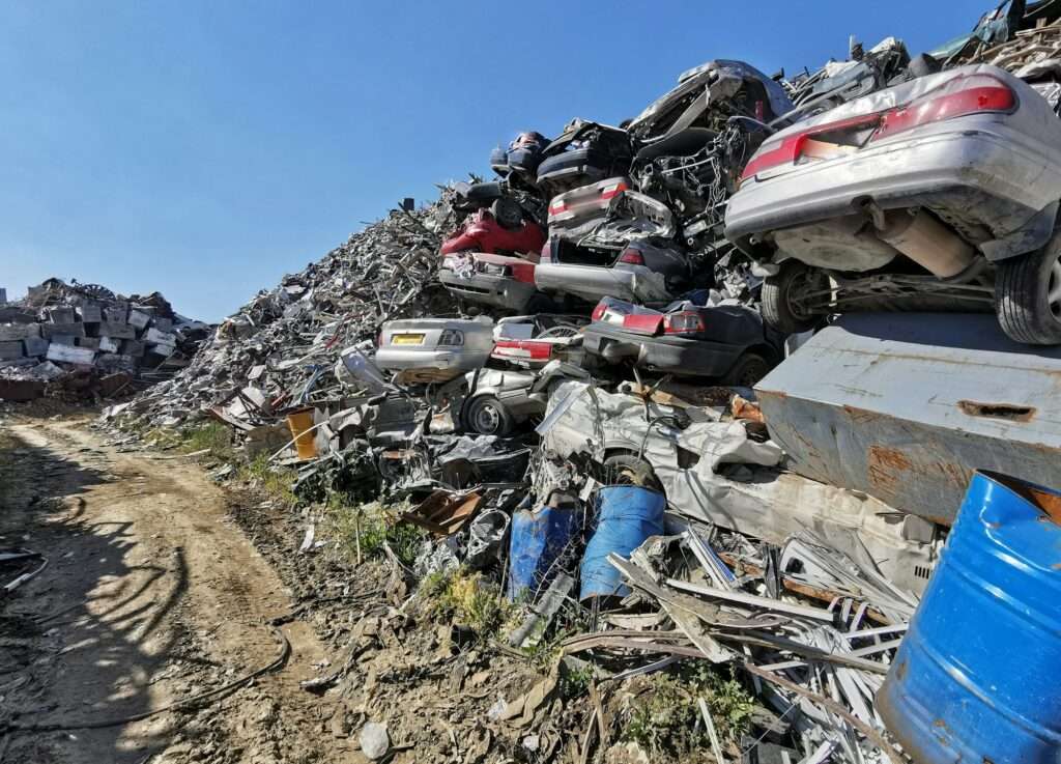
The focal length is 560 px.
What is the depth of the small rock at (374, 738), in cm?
289.3
